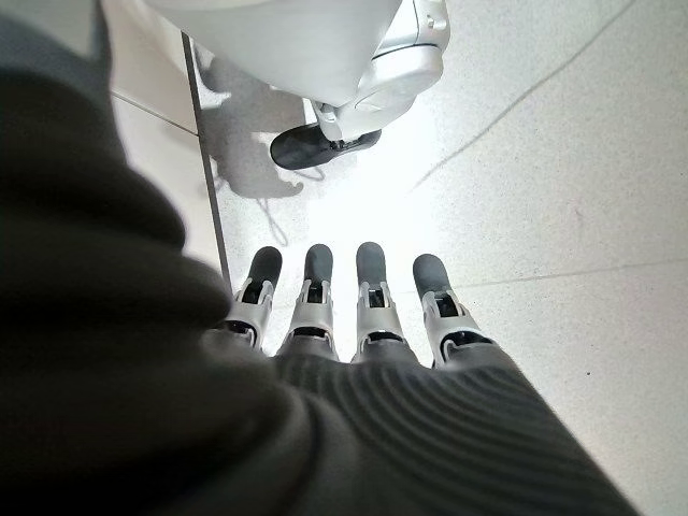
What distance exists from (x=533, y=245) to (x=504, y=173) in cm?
13.2

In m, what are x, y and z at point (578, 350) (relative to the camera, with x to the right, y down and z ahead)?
(0.463, 0.160, 0.565)

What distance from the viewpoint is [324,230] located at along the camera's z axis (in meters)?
0.544

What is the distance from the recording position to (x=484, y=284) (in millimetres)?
556

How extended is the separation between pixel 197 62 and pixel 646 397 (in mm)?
973

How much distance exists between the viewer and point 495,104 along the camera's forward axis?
1.678 ft

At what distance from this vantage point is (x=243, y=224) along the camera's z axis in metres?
0.539

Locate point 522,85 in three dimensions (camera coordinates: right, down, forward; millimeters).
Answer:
(326, -278, 507)

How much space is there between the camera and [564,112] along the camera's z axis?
1.678 ft

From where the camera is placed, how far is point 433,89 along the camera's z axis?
50.8 centimetres

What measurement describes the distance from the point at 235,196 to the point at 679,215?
758mm

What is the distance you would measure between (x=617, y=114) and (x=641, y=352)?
1.364 feet

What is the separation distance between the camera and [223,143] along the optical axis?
20.48 inches

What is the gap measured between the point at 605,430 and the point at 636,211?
1.305 feet

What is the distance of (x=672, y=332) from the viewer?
562mm

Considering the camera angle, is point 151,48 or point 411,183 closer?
point 151,48

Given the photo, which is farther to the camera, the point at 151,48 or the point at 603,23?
the point at 603,23

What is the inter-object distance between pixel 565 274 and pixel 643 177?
0.201 m

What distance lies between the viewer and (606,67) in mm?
501

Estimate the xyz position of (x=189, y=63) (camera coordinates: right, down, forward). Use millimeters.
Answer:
(-189, -292, 474)

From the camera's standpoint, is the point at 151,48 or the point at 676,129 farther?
the point at 676,129
